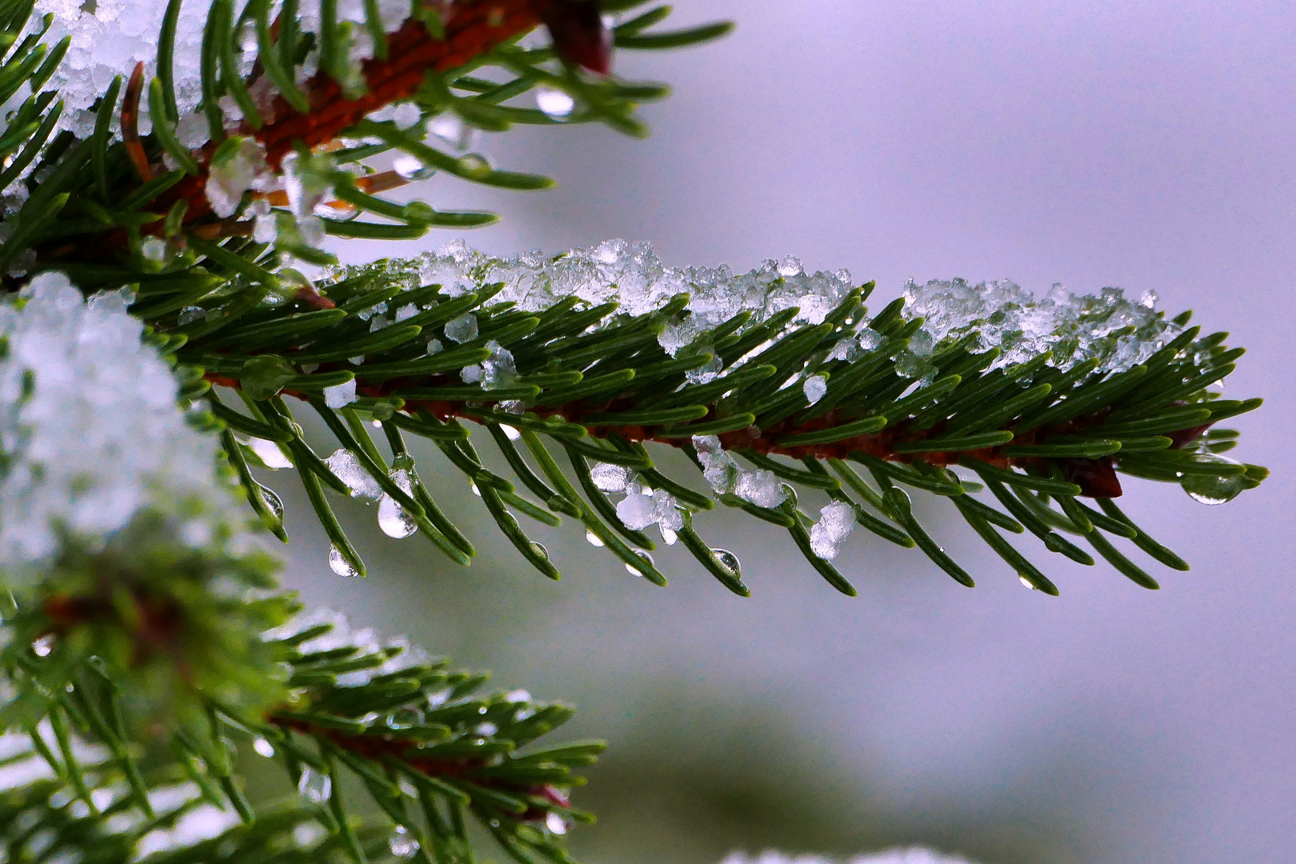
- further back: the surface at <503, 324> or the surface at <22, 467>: surface at <503, 324>
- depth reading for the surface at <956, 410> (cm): 13.3
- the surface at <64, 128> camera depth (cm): 11.7
